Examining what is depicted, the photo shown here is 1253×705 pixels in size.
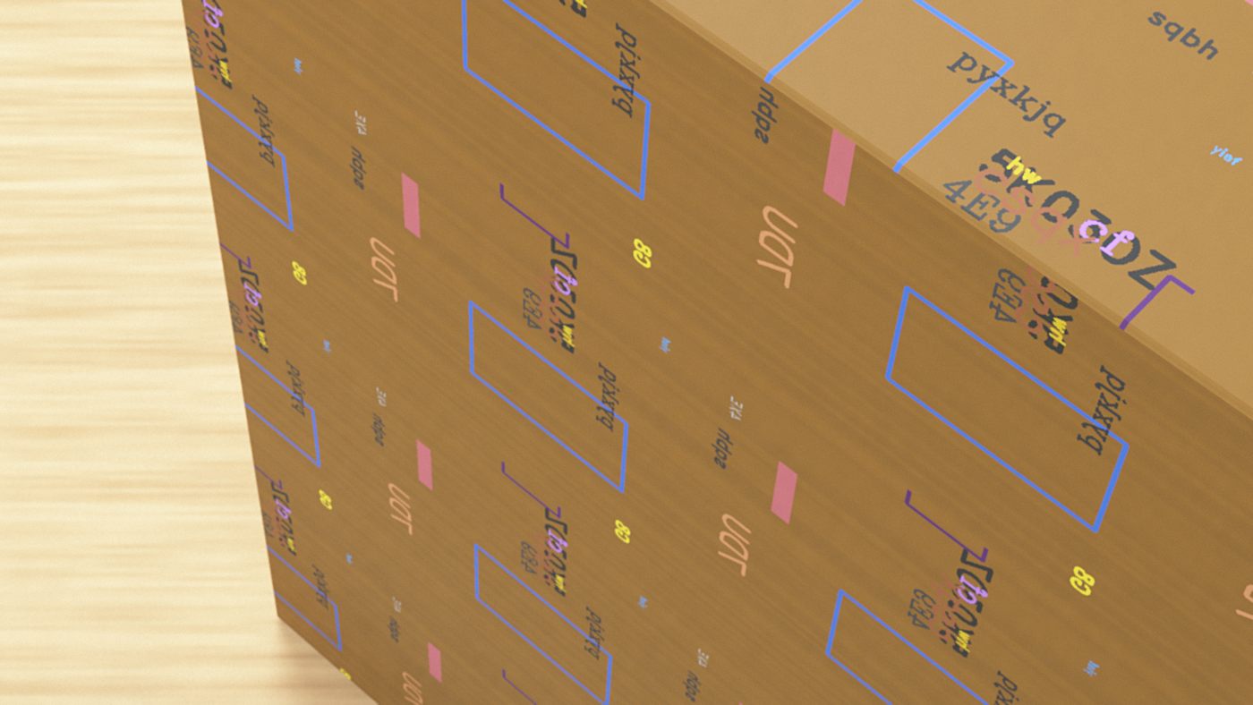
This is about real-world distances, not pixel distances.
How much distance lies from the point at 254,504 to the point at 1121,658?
30.5 centimetres

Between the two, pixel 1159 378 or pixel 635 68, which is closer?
pixel 1159 378

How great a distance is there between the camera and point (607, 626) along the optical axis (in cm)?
45.0

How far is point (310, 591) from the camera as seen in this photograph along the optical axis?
55.4 centimetres

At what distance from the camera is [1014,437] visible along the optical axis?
32.0 cm

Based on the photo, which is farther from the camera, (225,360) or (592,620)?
(225,360)

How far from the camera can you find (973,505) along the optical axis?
33.7 cm

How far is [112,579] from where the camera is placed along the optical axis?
1.924 ft

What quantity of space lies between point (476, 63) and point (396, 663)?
0.217 metres

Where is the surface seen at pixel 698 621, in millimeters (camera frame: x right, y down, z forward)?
(12, 44, 422)

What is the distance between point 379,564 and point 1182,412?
250mm

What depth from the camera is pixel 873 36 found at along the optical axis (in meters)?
0.313

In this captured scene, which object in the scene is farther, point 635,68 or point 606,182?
point 606,182

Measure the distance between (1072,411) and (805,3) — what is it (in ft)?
0.197

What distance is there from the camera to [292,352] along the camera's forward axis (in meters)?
0.474

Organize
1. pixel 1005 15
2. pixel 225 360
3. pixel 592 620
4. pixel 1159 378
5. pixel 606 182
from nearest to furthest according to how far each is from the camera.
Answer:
pixel 1159 378 → pixel 1005 15 → pixel 606 182 → pixel 592 620 → pixel 225 360

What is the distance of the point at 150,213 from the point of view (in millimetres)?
647

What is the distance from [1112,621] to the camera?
331 mm

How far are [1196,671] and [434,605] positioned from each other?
0.212m

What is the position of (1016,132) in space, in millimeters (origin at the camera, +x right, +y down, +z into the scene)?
(47, -26, 305)

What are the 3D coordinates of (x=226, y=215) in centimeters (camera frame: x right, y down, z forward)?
(-7.1, -2.4, 45.5)

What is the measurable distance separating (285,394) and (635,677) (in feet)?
0.298

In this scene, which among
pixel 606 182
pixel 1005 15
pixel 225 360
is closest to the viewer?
pixel 1005 15
